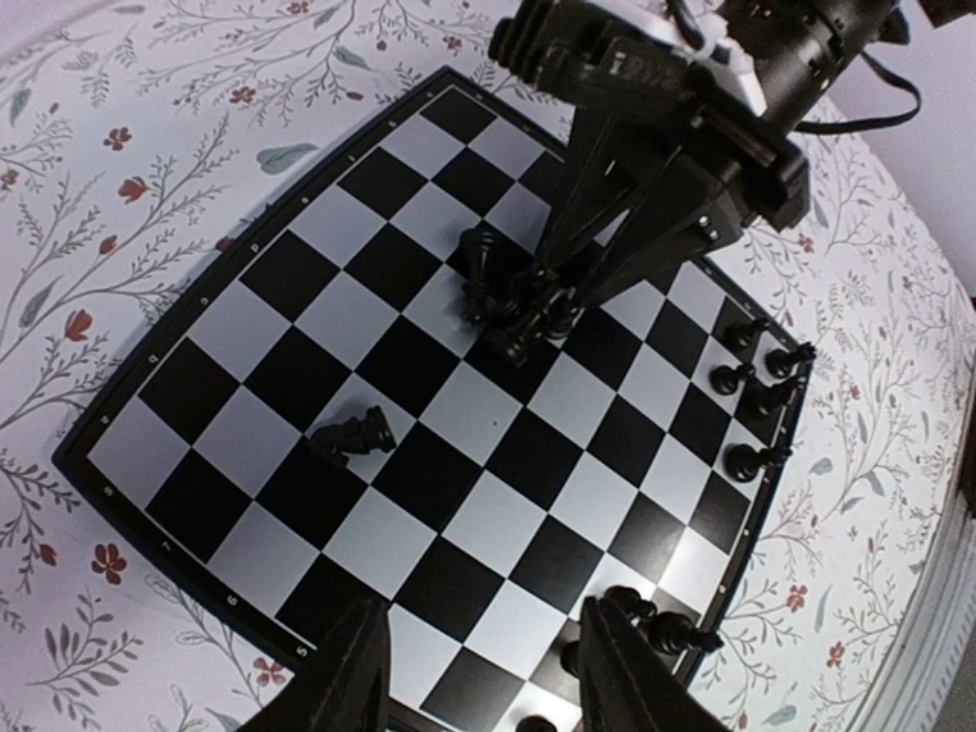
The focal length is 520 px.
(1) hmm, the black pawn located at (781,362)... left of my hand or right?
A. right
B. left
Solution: A
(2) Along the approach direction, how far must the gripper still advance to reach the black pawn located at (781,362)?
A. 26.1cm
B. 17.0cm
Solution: B
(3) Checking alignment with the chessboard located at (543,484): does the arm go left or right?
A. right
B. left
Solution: A
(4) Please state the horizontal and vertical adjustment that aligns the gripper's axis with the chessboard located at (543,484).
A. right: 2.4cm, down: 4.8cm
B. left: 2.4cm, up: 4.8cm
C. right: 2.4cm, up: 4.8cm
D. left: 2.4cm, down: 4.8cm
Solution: A
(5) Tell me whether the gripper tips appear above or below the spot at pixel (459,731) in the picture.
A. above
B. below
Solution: A
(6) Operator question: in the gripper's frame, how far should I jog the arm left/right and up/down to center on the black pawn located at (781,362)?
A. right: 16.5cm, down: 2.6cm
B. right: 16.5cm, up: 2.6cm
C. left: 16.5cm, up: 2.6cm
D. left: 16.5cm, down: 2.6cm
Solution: A
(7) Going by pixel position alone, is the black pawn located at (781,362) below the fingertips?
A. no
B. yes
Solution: A
